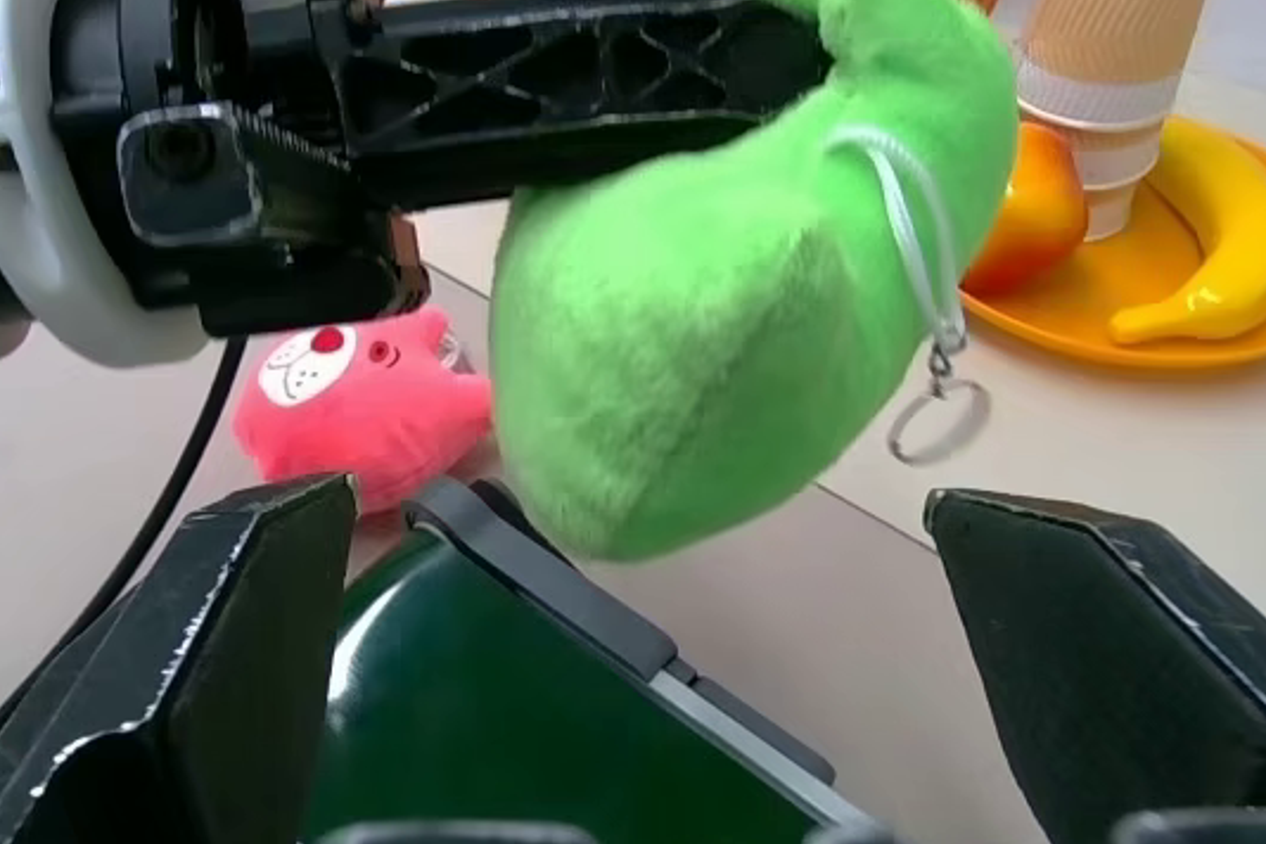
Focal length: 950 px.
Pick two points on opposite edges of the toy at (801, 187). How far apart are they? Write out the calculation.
Real span ~ 8.8 cm
Edge pixels: (521, 502), (968, 1)
Apparent span = sqrt((968 - 521)**2 + (502 - 1)**2) = 671 px
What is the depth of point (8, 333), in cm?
14.7
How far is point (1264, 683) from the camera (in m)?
0.061
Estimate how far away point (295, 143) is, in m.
0.111
